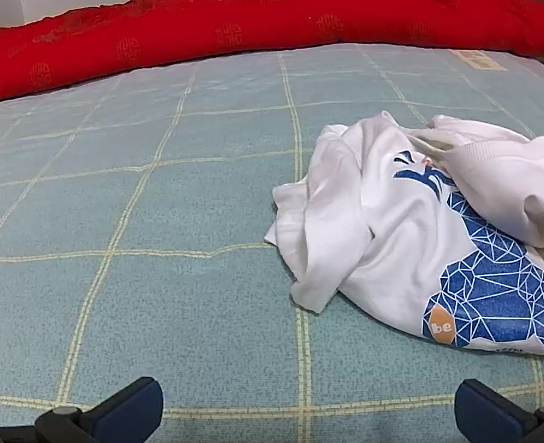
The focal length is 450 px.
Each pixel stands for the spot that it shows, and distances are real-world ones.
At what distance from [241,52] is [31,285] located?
2.162 feet

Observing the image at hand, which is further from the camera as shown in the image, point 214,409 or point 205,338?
point 205,338

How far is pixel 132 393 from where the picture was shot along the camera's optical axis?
12.4 centimetres

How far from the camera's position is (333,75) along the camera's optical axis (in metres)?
0.692

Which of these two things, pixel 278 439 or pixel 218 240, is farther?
pixel 218 240

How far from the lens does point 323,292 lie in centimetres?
26.8

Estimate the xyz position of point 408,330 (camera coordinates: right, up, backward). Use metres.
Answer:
(0.084, -0.067, -0.264)

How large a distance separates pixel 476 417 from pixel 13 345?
303mm

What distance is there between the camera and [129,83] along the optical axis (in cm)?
76.7

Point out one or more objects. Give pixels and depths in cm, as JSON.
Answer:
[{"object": "white sweatshirt", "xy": [441, 238], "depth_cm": 26.7}, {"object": "rolled red quilt", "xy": [218, 32], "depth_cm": 81.1}, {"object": "teal checked bed", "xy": [74, 232], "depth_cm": 39.0}]

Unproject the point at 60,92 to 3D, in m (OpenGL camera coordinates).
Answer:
(-0.422, 0.266, -0.804)

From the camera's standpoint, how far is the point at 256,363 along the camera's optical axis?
10.46 inches

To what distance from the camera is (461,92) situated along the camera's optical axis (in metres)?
0.642

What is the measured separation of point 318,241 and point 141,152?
324 millimetres

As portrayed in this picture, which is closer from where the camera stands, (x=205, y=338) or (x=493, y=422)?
(x=493, y=422)

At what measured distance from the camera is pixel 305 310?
0.968ft

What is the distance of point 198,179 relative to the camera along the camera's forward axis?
0.447 m

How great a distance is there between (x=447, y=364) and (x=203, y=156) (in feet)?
1.103
